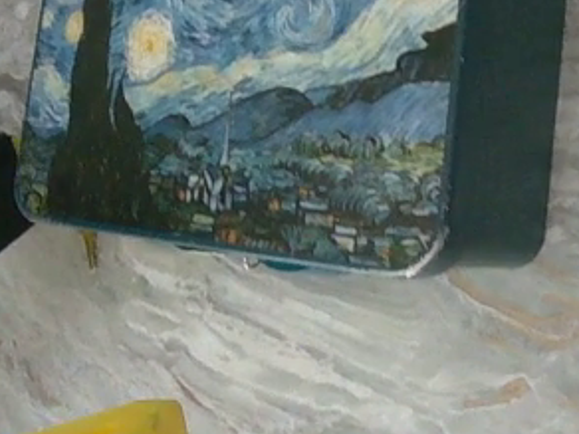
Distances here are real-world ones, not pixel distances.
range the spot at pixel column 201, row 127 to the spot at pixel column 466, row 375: 0.119 metres
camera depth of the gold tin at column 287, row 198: can't see any gold tin
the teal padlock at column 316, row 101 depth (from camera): not visible
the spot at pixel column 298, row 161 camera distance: 0.214 metres
